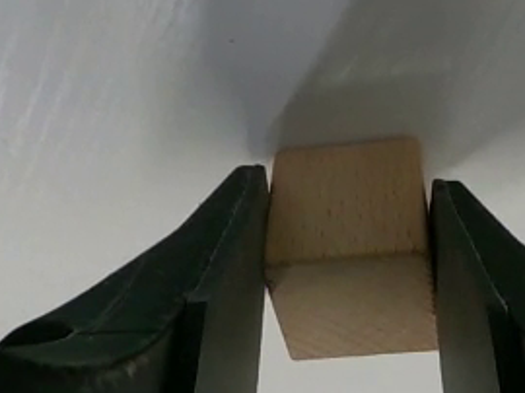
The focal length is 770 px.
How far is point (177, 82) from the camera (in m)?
0.143
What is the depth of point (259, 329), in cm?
12.6
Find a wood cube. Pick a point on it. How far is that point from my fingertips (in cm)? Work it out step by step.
Where the fingertips would meet: pixel (346, 194), depth ≈ 14.9 cm
Wood cube: pixel (347, 250), depth ≈ 13.3 cm
Forward = object depth − fingertip depth = 13.3 − 14.9 = -1.6 cm
Right of the fingertips ≈ 0.0 cm
Down from the fingertips ≈ 0.7 cm
Total distance = √(forward² + right² + down²) = √((-1.6)² + 0.0² + 0.7²) = 1.7 cm
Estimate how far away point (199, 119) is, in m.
0.149
